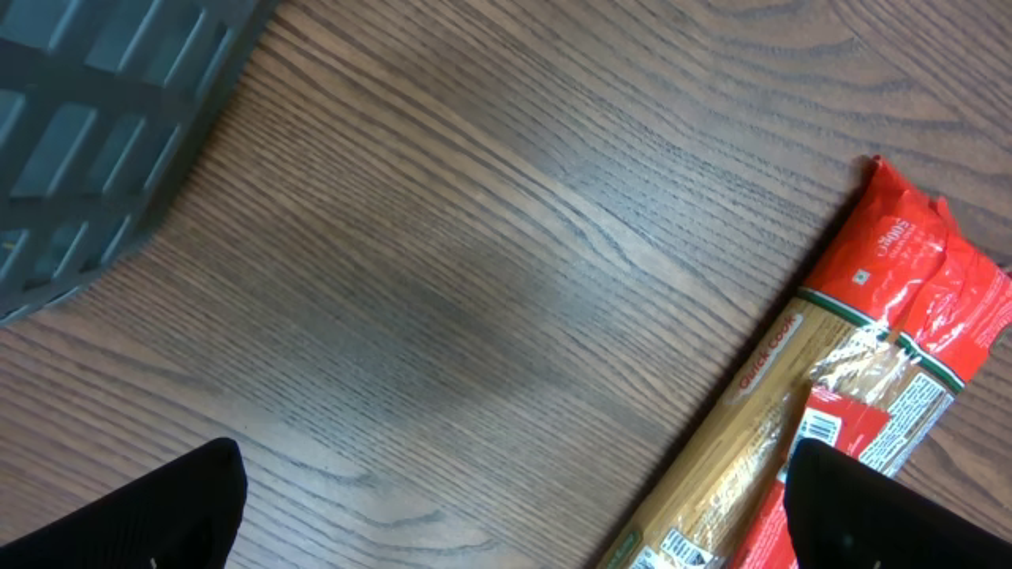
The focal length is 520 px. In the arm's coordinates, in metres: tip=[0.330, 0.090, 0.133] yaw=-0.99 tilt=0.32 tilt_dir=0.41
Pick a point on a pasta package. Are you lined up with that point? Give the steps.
Pasta package: pixel (883, 332)
Going straight down, the gripper lands at: (488, 317)
Offset right in the image ≈ 0.162 m
Offset up in the image ≈ 0.000 m
Image right, in the arm's axes = (cos(yaw), sin(yaw)) = (cos(-0.99), sin(-0.99)) = (0.549, -0.836)
Image up, in the arm's axes = (-sin(yaw), cos(yaw)) = (0.836, 0.549)
Move = offset right * image right + offset up * image up = 0.162 * (0.549, -0.836) + 0.000 * (0.836, 0.549) = (0.089, -0.135) m
Goal = tip + move = (0.330, 0.090) + (0.089, -0.135) = (0.419, -0.045) m
Distance to move = sqrt(0.089^2 + (-0.135)^2) = 0.162 m
Lined up (within 0.02 m)? 0.162 >= 0.02, so no
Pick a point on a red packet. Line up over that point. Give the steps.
Red packet: pixel (842, 421)
Going straight down, the gripper lands at: (488, 317)
Offset right in the image ≈ 0.142 m
Offset up in the image ≈ -0.035 m
Image right, in the arm's axes = (cos(yaw), sin(yaw)) = (cos(-0.99), sin(-0.99)) = (0.549, -0.836)
Image up, in the arm's axes = (-sin(yaw), cos(yaw)) = (0.836, 0.549)
Move = offset right * image right + offset up * image up = 0.142 * (0.549, -0.836) + (-0.035) * (0.836, 0.549) = (0.049, -0.138) m
Goal = tip + move = (0.330, 0.090) + (0.049, -0.138) = (0.379, -0.048) m
Distance to move = sqrt(0.049^2 + (-0.138)^2) = 0.146 m
Lined up already (within 0.02 m)? 0.146 >= 0.02, so no
